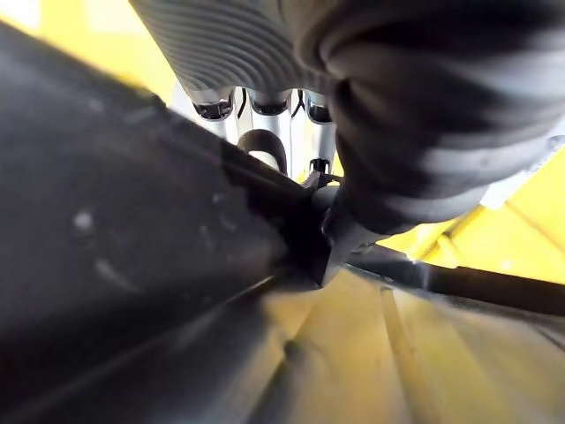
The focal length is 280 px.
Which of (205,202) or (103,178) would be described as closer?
(103,178)

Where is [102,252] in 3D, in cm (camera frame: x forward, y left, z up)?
(6.4, 4.2, -0.6)

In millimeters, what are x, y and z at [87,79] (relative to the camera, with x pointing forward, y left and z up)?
(65, 47, 35)

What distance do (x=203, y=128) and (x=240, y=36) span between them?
0.111 feet

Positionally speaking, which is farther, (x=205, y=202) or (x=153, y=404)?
(x=205, y=202)

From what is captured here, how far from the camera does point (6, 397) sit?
0.150ft

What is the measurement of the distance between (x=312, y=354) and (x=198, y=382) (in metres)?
0.046

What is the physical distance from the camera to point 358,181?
0.083 meters

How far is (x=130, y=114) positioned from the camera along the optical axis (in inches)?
2.91

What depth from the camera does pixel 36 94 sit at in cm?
5.6

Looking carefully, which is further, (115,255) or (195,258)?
(195,258)

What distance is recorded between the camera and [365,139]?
0.070 m

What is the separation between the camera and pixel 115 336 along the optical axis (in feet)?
0.207

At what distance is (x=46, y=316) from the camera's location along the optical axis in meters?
0.053

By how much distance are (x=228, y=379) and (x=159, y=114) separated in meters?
0.078

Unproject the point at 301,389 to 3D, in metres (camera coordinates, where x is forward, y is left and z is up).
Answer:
(0.087, -0.004, -0.051)

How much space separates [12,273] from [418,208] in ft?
0.307

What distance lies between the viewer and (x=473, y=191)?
0.074 m

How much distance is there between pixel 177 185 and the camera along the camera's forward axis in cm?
8.5

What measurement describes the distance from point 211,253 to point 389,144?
2.55 inches

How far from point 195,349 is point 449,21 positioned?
0.091 meters
